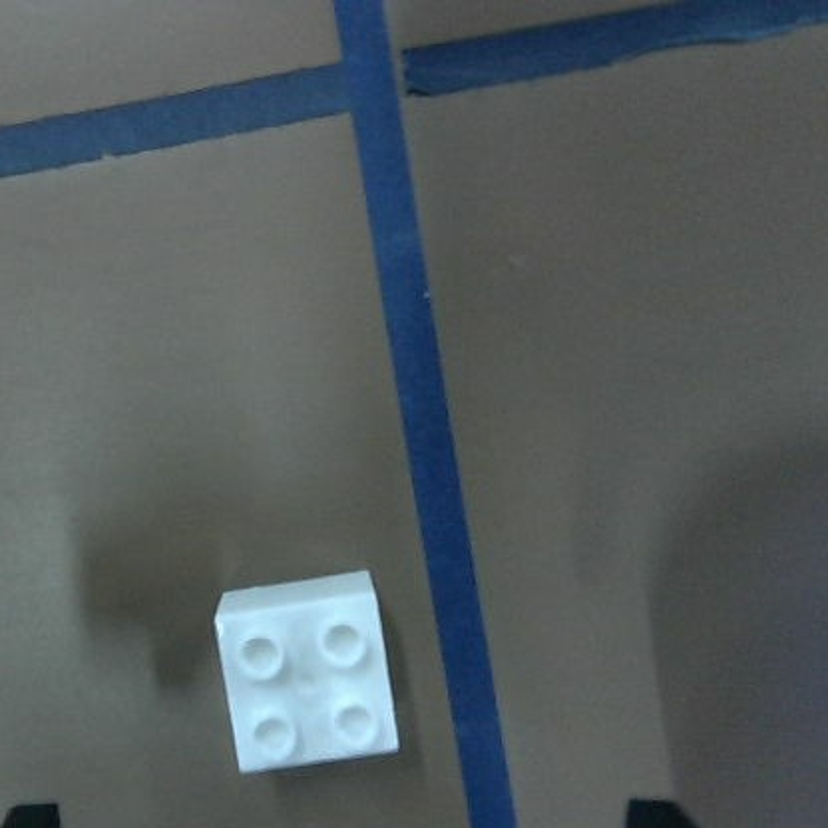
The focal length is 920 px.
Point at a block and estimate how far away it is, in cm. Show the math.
Position in the image: (299, 645)
Edge pixels: (291, 584), (319, 761)
Span in the image = √((319 - 291)² + (761 - 584)²) = 179 px
Physical span ≈ 3.5 cm
Distance = focal length × physical span / span in the image = 920 × 3.5 / 179 = 18.0 cm
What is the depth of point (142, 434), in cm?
19.3
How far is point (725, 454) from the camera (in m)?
0.190
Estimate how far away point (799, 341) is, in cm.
18.7
